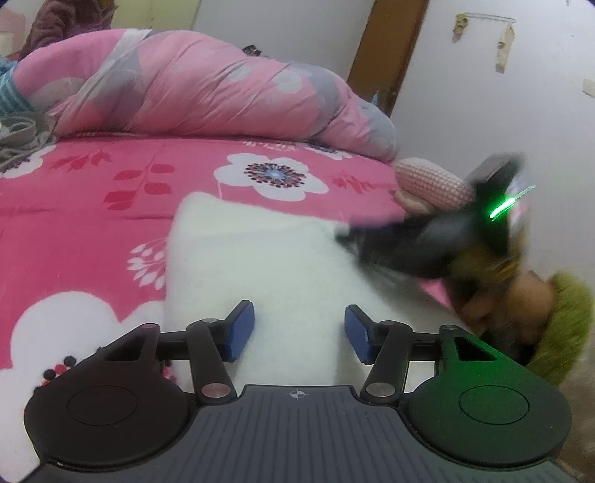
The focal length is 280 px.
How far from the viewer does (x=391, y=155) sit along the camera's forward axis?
3.477 ft

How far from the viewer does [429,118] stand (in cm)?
157.5

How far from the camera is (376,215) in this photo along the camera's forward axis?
0.54 meters

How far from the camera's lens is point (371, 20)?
1.96 meters

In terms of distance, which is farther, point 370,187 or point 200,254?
point 370,187

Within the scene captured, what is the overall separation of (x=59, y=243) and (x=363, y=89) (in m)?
2.48

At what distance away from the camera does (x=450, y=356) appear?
0.07 meters

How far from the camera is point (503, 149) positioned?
1.13 metres

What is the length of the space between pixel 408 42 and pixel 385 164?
142.4 cm

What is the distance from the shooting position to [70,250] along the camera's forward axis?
0.22 metres

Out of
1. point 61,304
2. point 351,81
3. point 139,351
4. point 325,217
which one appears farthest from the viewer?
point 351,81

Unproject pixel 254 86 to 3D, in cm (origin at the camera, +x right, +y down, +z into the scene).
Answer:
(-11.2, -40.3, 62.5)

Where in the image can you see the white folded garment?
[260,268]

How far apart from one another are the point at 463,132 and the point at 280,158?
131.9cm

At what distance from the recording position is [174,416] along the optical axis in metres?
0.05

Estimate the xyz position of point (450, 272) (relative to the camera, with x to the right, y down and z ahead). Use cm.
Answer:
(11.5, 2.1, 18.8)

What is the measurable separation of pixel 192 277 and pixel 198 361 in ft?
0.38

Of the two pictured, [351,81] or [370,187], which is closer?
[370,187]
